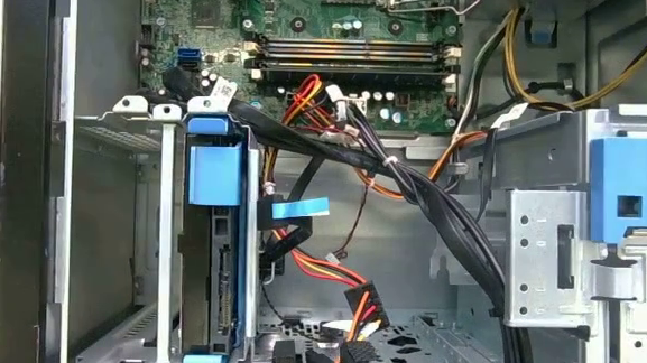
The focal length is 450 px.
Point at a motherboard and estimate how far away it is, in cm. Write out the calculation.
Position in the image: (269, 11)
Opposite edges: (141, 25), (459, 25)
Span in the image = 459 − 141 = 318 px
Physical span ≈ 24.2 cm
Depth = focal length × physical span ÷ span in the image = 450 × 24.2 ÷ 318 = 34.2 cm
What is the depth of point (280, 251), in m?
0.247
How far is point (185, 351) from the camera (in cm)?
20.0
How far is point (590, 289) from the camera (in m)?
0.196
